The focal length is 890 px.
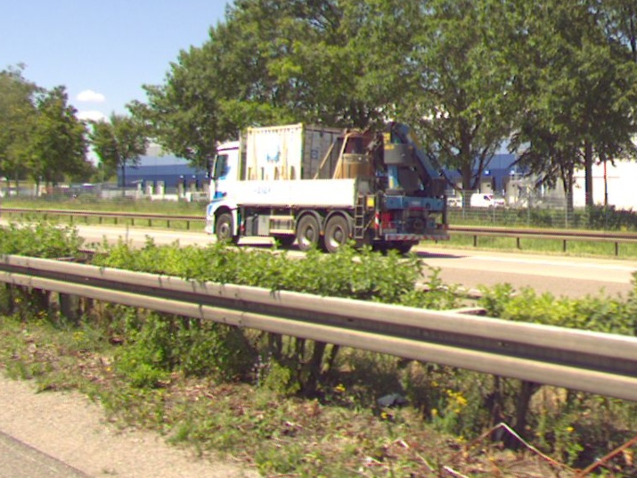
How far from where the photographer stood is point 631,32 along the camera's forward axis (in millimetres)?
41648

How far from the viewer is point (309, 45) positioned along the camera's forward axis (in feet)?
201

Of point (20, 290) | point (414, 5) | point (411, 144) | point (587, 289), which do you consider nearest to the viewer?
point (20, 290)

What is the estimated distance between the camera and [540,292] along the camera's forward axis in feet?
47.0

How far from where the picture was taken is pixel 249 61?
6636cm

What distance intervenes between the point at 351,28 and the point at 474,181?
38071mm

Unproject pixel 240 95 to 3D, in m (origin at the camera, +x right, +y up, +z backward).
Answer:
(-5.82, 10.81, -71.25)

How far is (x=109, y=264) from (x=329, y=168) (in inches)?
648

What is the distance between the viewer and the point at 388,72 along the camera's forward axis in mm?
50897

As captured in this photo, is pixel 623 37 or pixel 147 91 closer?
pixel 623 37

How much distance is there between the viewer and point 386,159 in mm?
24052

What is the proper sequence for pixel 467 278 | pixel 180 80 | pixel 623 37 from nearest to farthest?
pixel 467 278, pixel 623 37, pixel 180 80

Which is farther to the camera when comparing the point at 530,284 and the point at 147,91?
the point at 147,91

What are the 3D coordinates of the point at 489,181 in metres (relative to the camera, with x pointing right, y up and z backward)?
(4.46, 1.44, -23.07)

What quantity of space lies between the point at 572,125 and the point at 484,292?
117 feet

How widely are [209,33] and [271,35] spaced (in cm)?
615

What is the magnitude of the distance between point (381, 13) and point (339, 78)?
483 centimetres

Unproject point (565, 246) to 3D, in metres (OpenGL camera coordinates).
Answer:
(7.71, -0.28, -27.29)

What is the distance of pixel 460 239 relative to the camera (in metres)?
22.2

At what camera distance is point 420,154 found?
2515cm

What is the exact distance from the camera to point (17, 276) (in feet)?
33.4

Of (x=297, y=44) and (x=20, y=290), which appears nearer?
(x=20, y=290)

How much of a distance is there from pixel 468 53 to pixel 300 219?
89.4 feet
